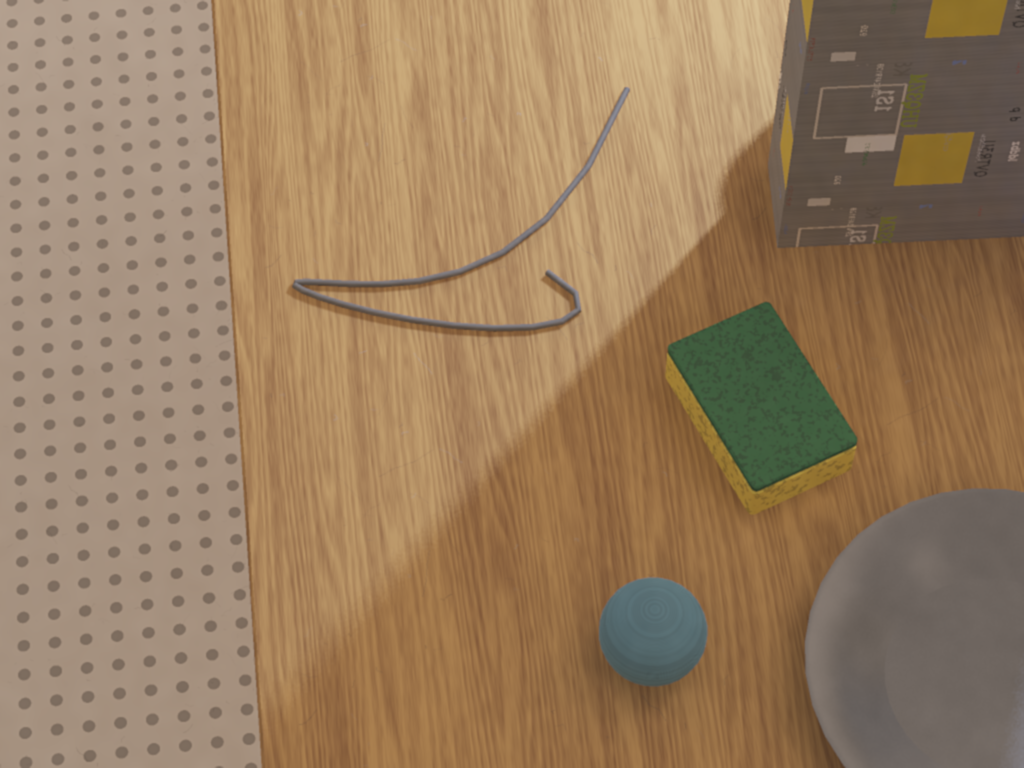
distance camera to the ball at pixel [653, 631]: 1.33 m
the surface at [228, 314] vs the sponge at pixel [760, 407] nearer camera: the sponge at pixel [760, 407]
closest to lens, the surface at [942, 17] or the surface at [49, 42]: the surface at [942, 17]
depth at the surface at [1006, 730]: 1.35 m
